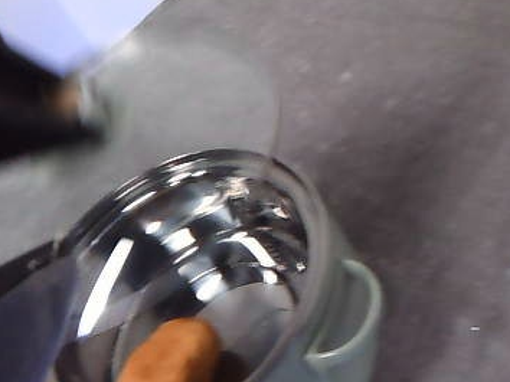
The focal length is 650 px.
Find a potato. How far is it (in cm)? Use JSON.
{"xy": [167, 369], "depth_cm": 44.7}
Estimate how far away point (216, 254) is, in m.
0.55
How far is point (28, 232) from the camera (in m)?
0.76
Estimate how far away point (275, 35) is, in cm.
87.3
